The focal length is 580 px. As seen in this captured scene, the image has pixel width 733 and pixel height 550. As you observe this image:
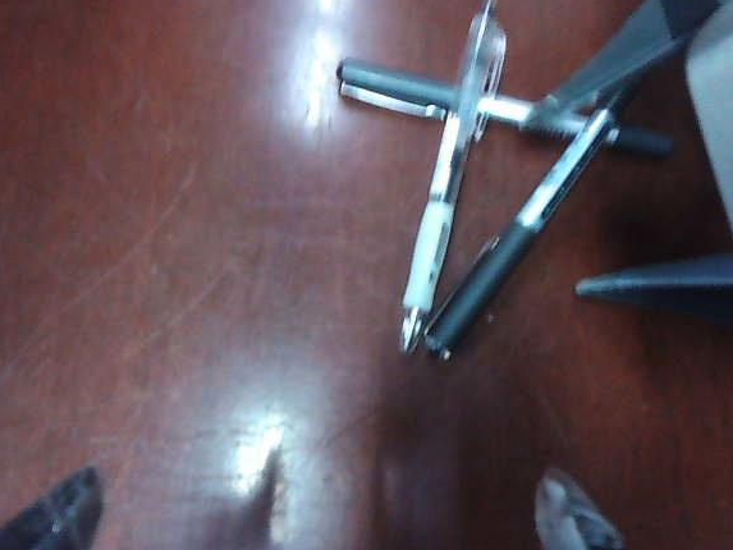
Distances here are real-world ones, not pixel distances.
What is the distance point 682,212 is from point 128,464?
225mm

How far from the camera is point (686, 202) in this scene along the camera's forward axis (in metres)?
0.227

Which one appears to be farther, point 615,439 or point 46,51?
point 46,51

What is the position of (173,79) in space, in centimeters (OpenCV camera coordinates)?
(-8.1, -8.2, 24.5)

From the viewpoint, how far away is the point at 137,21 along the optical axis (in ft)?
0.831

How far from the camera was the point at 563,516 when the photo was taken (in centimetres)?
8.5

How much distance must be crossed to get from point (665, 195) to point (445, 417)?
0.124 m

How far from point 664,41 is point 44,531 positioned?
0.591 ft

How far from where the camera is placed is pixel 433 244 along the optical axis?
20.8 cm

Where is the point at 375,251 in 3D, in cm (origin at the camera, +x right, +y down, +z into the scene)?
(0.3, -0.9, 22.3)

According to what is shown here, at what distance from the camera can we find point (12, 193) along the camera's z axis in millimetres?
231

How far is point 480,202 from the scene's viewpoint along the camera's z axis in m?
0.228

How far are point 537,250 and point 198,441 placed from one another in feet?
0.468

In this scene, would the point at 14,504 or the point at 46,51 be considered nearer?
the point at 14,504

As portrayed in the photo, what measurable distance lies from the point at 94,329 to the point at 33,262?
3.7 cm

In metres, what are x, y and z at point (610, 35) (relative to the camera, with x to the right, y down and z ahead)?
(0.106, -0.104, 0.250)

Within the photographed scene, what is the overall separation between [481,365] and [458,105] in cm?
10.0

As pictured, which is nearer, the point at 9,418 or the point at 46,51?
the point at 9,418

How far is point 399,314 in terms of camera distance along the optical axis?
21.6 centimetres

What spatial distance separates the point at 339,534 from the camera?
0.642ft

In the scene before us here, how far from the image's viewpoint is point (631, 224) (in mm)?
225
